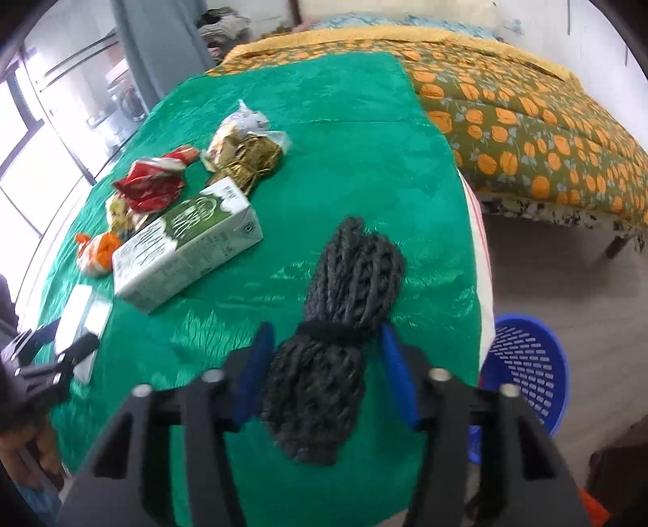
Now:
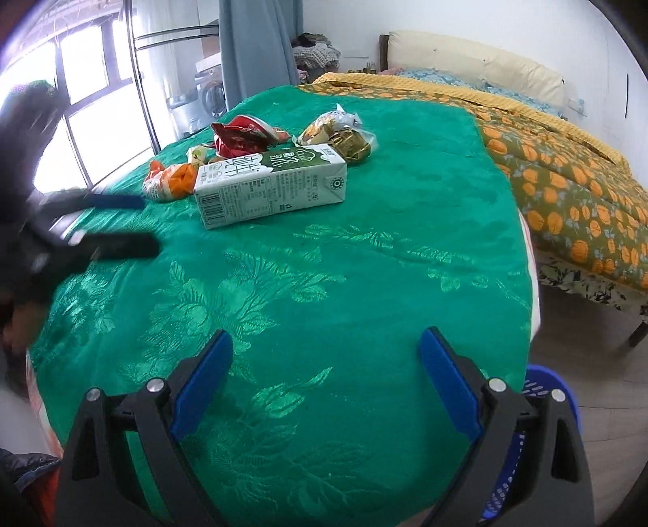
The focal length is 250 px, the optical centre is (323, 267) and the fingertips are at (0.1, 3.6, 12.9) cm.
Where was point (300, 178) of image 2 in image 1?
[207, 243]
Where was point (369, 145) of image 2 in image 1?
[280, 148]
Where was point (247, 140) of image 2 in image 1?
[154, 182]
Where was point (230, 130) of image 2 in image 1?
[131, 183]
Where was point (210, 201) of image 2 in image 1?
[134, 297]
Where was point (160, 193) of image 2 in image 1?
[94, 271]
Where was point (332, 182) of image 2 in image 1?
[242, 230]
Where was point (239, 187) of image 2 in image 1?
[152, 277]
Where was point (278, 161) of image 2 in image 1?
[181, 227]
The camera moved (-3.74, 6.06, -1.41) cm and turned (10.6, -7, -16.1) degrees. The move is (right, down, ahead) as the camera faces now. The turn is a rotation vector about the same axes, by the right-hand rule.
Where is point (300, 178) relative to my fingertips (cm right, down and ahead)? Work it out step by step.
Match in image 1: (207, 243)
Lens distortion: small
With the camera's turn undone = (207, 243) rotated by (-10.6, 7, 16.1) degrees = (247, 263)
Parallax in y = 263 - 178 = 85 px
Pixels from centre = 263 - 267 = -4 px
Depth = (focal length * move down - pixels from centre * move ahead) / parallax = (250 * 6.06 - (-4) * (-1.41)) / 85 = (1515 - 5.64) / 85 = 1509.36 / 85 = 17.8 cm
Right of the camera: about -1.8 cm
Down from the camera: about -6.7 cm
Offset = (right, down, depth) - fingertips = (-1.8, -6.7, 17.8) - (0.1, 3.6, 12.9) = (-1.9, -10.3, 4.9) cm
Between the fingers? no
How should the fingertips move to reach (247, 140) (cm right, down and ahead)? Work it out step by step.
Match in image 1: (154, 182)
Lens distortion: too large to triangulate
Depth: about 26.1 cm
Right of the camera: about -9.2 cm
Down from the camera: about -15.2 cm
Offset = (right, down, depth) - fingertips = (-9.2, -15.2, 26.1) - (0.1, 3.6, 12.9) = (-9.3, -18.8, 13.2) cm
Between the fingers? no
